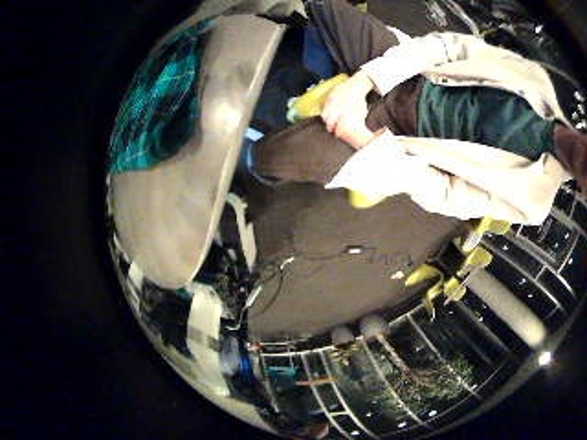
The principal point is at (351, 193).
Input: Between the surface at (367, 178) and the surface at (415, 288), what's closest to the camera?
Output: the surface at (367, 178)
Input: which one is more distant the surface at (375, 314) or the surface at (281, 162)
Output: the surface at (375, 314)
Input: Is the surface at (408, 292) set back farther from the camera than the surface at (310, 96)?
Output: yes
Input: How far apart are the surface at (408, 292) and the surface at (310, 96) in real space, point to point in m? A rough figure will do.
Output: 3.3 metres
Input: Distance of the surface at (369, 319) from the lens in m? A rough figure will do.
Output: 2.1 metres
